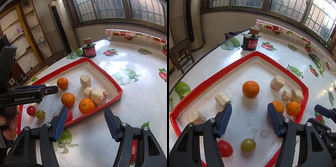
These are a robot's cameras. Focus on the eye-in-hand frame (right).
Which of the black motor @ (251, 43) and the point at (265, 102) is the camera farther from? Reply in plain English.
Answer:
My answer is the black motor @ (251, 43).
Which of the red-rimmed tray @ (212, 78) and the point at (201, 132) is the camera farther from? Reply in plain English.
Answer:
My answer is the red-rimmed tray @ (212, 78).
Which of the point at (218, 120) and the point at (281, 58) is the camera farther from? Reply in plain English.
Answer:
My answer is the point at (281, 58).
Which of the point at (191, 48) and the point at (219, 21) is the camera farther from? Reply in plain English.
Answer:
My answer is the point at (191, 48).
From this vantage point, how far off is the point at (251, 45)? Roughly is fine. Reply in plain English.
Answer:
About 268 mm.
